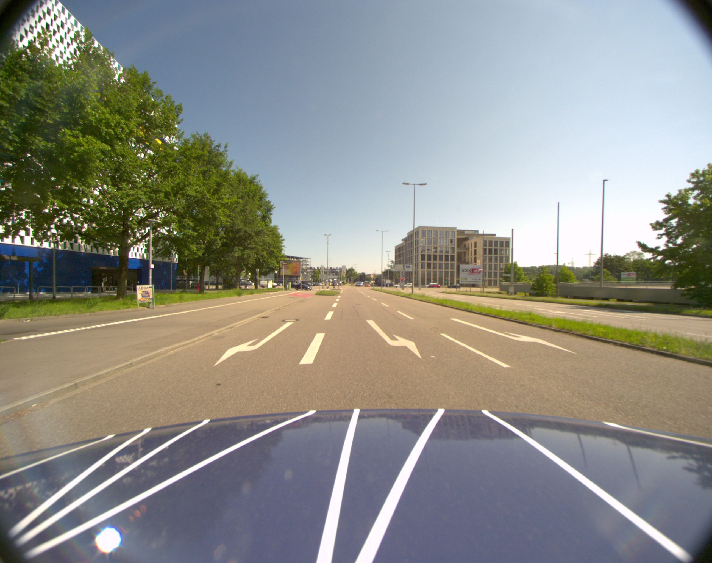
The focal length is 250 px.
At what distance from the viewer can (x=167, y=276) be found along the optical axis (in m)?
41.7

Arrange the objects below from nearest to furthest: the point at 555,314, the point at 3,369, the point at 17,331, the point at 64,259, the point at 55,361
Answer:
1. the point at 3,369
2. the point at 55,361
3. the point at 17,331
4. the point at 555,314
5. the point at 64,259

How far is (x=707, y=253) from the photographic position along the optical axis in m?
17.4

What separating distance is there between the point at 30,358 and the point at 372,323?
8842mm

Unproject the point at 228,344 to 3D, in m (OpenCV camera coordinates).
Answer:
(-3.71, 1.73, 7.20)

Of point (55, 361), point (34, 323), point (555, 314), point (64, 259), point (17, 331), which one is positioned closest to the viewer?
point (55, 361)

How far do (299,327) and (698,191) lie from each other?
30.8 meters

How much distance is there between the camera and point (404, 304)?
18637 mm

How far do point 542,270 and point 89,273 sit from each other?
180ft

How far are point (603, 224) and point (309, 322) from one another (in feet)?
125

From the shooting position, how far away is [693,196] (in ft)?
61.1

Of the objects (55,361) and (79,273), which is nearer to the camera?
(55,361)

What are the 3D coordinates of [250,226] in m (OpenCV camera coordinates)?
(-13.20, -7.18, 31.00)

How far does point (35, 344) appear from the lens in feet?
20.1

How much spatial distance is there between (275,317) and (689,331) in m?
16.8

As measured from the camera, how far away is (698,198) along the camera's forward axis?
63.6ft

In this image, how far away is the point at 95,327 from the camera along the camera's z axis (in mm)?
8378

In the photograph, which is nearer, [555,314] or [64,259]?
[555,314]

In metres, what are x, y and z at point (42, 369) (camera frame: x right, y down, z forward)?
(-5.85, 1.58, 4.65)

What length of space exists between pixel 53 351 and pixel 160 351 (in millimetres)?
2170

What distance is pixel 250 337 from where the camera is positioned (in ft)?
26.3

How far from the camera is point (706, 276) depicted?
17132 millimetres

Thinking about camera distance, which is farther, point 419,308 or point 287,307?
point 287,307
